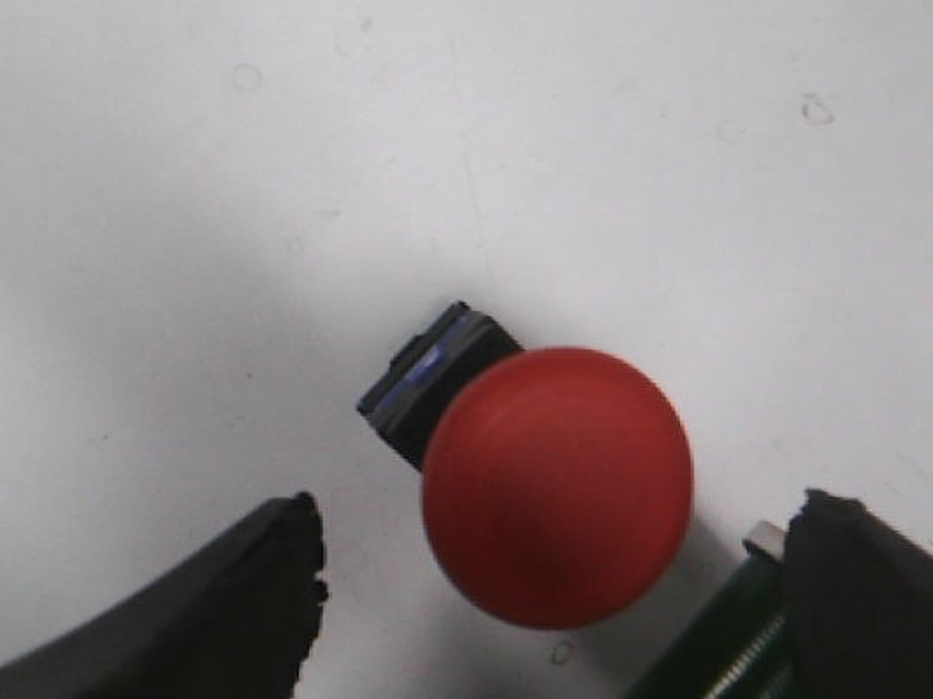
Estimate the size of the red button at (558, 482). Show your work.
True size: about 3.8 cm
Endpoints: (558, 350), (558, 626)
Size in the image = 626 - 350 = 276 px
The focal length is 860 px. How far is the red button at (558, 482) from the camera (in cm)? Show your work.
Depth = focal length * true size / size in the image = 860 * 3.8 / 276 = 11.8 cm
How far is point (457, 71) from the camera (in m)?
0.183
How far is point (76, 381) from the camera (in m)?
0.166
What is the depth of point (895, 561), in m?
0.095
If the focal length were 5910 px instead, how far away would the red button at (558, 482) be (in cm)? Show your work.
Depth = focal length * true size / size in the image = 5910 * 3.8 / 276 = 81.4 cm
